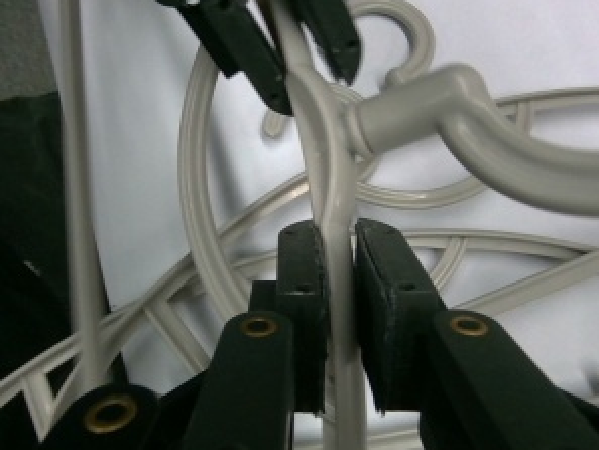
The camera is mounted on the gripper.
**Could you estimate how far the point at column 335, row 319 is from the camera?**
It's 8.8 centimetres away.

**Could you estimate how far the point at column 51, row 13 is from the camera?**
It's 24.9 centimetres away.

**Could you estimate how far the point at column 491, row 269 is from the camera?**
It's 22.2 centimetres away.

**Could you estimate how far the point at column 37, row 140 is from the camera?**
It's 31.7 centimetres away.

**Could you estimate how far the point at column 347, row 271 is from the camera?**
It's 8.8 centimetres away.

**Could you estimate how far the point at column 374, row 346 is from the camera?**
It's 7.8 centimetres away.

